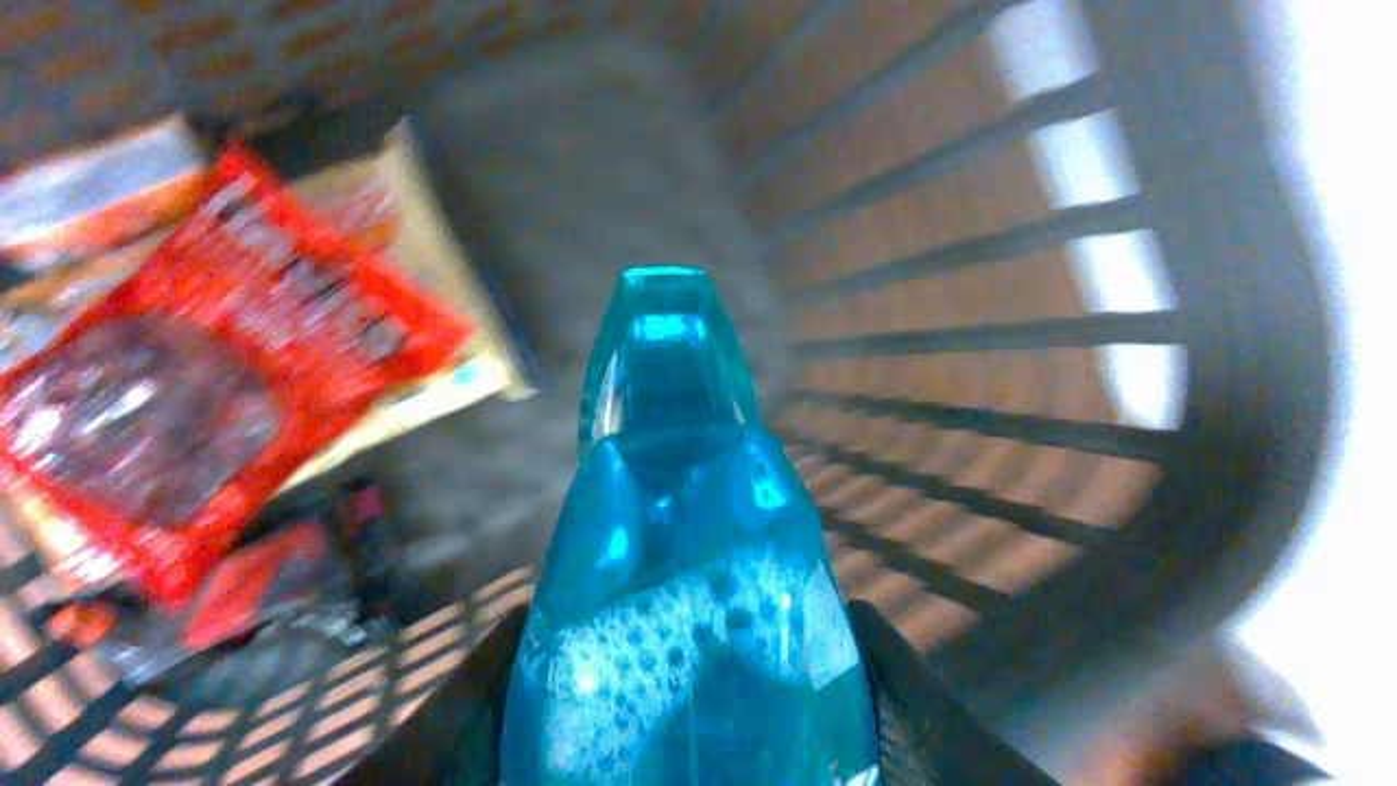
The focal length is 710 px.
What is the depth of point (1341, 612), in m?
0.474
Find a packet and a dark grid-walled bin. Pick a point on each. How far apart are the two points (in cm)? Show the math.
Packet: at (221, 367), depth ≈ 26.7 cm
Dark grid-walled bin: at (1055, 533), depth ≈ 21.3 cm
Difference across the image ≈ 29.4 cm
Depth difference = 26.7 − 21.3 = 5.4 cm
Straight-line distance = √(difference across the image² + depth difference²) = √(29.4² + 5.4²) = 29.9 cm
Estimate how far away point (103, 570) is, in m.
0.276
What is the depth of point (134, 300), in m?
0.267
